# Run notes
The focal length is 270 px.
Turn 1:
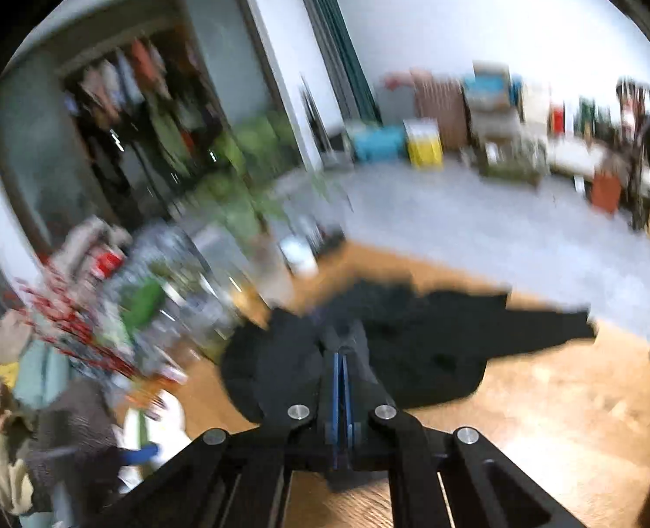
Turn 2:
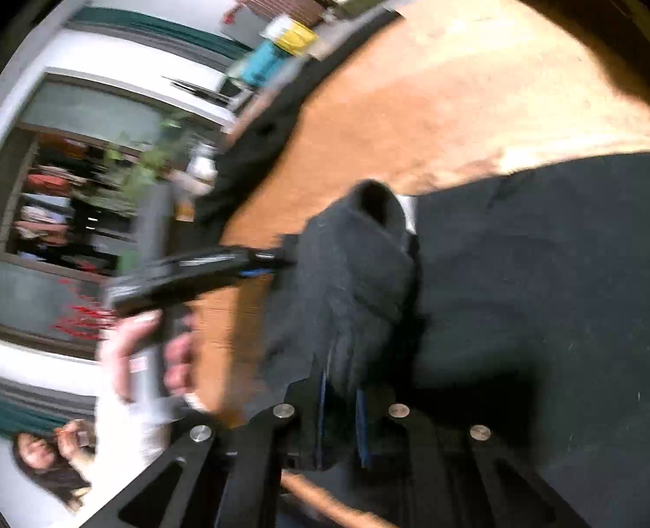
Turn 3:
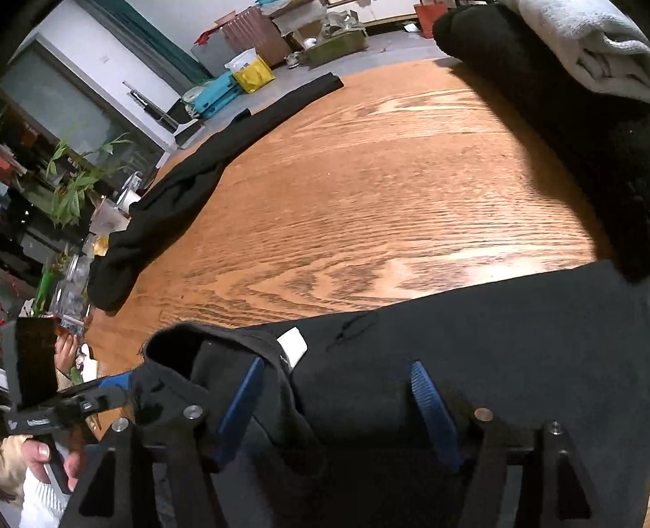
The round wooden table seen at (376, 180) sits 25 centimeters from the camera.
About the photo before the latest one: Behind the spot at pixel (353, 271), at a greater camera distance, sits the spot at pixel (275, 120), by 25 centimeters.
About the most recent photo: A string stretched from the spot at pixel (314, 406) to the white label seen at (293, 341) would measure 5 centimeters.
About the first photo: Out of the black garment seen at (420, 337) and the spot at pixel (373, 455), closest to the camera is the spot at pixel (373, 455).
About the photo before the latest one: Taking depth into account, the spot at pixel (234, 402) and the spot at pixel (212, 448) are 30 centimeters apart.
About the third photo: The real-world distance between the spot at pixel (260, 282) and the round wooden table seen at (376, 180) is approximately 15 centimeters.
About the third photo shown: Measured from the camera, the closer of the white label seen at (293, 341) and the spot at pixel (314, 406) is the spot at pixel (314, 406).
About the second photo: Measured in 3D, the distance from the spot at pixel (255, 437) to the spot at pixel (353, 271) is 8 centimeters.
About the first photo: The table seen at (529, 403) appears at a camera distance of 26 centimeters.
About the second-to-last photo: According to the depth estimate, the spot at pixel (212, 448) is 6 centimeters from the camera.
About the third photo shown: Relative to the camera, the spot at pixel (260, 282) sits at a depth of 25 centimeters.
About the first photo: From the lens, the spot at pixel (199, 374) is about 46 centimeters away.
